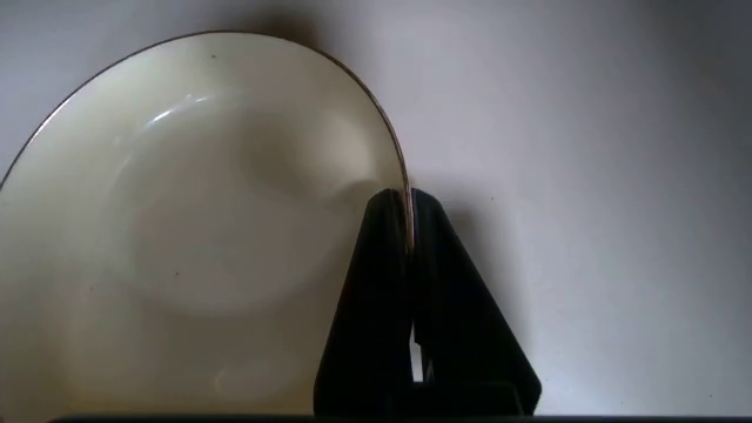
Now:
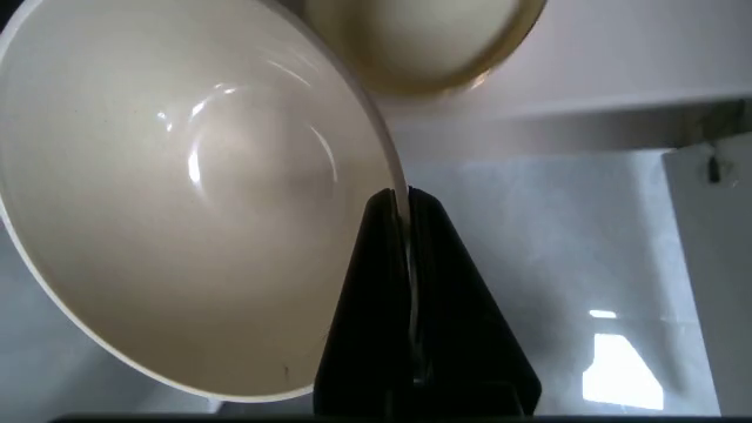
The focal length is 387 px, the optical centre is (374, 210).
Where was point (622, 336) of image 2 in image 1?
out of view
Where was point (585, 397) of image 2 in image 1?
out of view
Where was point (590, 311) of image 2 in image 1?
out of view
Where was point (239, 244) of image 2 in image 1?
out of view
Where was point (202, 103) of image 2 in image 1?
out of view
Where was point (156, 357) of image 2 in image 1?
out of view
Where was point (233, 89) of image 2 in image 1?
out of view
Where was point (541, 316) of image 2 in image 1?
out of view
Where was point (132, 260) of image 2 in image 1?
out of view
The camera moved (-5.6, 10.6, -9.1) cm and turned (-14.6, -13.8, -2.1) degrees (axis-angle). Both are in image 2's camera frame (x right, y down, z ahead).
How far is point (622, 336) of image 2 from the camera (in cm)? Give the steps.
Match in image 1: out of view, so can't triangulate
Estimated depth: about 58.4 cm
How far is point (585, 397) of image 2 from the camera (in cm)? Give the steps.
Match in image 1: out of view, so can't triangulate
Estimated depth: about 61.8 cm
